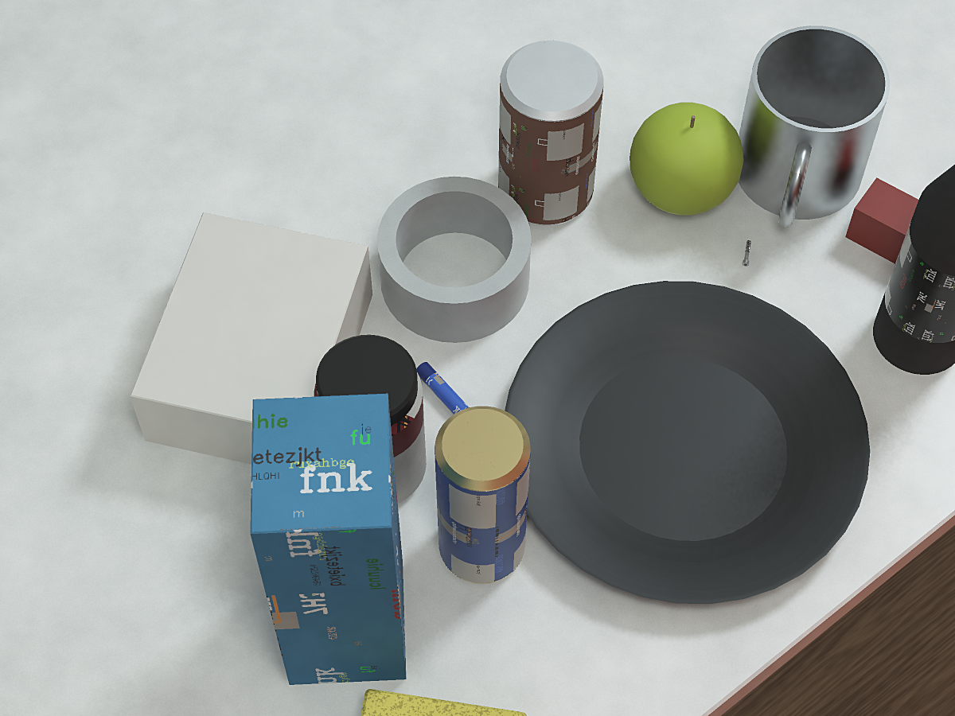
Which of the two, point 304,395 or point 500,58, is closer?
point 304,395

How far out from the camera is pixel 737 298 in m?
1.16

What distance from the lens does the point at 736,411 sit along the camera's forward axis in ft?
3.71

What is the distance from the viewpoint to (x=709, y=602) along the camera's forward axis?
104.7 centimetres

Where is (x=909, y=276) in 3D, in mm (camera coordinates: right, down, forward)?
(264, -50, 1081)

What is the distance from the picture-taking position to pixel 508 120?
3.714 ft

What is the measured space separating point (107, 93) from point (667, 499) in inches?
19.83

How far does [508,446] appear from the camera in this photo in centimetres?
97.2

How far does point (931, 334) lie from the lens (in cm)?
110.9

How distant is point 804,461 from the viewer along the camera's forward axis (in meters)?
1.11

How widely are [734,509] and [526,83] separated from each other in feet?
0.98

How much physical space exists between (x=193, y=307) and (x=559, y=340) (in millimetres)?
235

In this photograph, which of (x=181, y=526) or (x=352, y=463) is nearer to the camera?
(x=352, y=463)

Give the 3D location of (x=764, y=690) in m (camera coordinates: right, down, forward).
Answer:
(0.304, 0.353, 1.874)

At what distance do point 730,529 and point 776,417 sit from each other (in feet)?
0.28

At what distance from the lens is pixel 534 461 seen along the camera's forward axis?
3.612 feet
